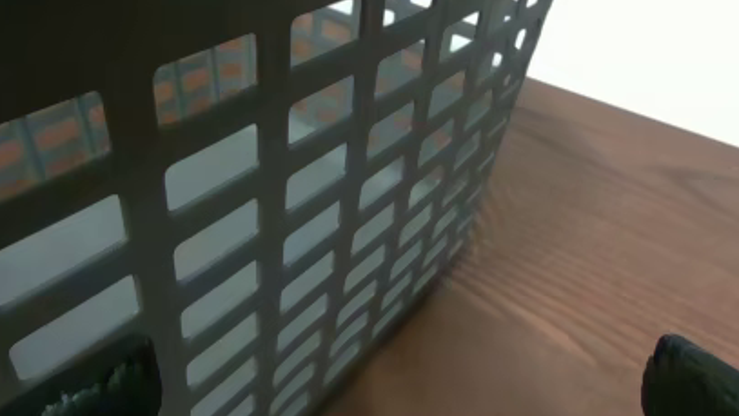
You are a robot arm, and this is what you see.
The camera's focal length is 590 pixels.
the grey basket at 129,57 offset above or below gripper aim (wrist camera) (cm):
up: 5
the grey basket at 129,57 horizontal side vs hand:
left
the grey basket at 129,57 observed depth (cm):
9
